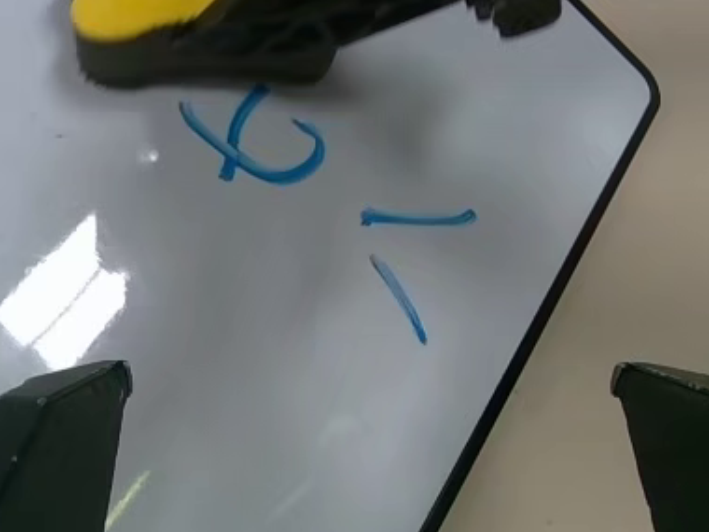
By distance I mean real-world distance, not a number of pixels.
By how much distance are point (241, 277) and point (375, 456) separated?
56 millimetres

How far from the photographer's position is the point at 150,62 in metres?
0.18

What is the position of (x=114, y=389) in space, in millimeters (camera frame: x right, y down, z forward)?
(-33, 17, 99)

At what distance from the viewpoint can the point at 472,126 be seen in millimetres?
237

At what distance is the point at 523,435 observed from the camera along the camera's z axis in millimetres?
201

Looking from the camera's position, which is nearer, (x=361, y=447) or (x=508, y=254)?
(x=361, y=447)

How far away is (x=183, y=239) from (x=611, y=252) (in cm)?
14.0

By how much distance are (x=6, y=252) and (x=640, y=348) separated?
17.6 cm

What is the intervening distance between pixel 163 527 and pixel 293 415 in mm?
40

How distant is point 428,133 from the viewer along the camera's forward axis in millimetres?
227

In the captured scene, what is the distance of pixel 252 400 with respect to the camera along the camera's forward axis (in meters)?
0.17

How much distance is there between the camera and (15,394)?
0.253 ft

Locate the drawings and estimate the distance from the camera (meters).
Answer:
[312,161], 0.205 meters

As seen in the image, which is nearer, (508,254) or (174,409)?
(174,409)

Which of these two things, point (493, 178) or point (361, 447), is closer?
point (361, 447)

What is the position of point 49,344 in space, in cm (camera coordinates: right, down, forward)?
(-6.6, 1.7, 15.5)

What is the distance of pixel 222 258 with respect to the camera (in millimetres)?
182

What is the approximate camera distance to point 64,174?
170mm
